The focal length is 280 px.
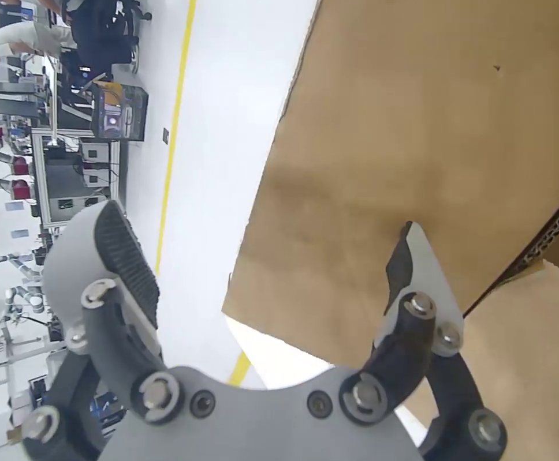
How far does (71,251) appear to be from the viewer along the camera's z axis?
0.083 metres

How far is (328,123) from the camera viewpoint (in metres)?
0.111

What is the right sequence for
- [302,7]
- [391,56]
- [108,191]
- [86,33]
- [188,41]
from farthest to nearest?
1. [108,191]
2. [86,33]
3. [188,41]
4. [302,7]
5. [391,56]

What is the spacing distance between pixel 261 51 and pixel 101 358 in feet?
4.856

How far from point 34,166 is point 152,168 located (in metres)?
1.278

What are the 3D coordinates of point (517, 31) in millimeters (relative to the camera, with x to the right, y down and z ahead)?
(82, -68, 86)

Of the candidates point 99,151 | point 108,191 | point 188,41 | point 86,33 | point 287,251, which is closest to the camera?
point 287,251

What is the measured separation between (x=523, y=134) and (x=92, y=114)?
10.069ft

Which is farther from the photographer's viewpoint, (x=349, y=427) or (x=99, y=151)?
(x=99, y=151)

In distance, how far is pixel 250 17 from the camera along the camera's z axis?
1.260m

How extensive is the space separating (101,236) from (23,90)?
353.4 cm

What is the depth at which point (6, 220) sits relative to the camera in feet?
13.698

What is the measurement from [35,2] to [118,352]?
3.015m

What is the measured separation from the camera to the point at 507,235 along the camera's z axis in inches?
4.64

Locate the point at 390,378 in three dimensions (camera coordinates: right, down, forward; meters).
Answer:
(0.027, 0.037, 0.071)

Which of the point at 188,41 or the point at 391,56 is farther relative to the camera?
the point at 188,41

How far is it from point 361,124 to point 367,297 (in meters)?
0.085

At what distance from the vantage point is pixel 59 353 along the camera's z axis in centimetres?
424.4

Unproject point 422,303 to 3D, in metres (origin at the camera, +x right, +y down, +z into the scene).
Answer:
(0.043, 0.022, 0.086)

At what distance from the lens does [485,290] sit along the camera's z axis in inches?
5.15

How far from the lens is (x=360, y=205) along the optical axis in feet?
0.401

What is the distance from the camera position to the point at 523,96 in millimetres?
95

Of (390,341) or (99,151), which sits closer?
(390,341)
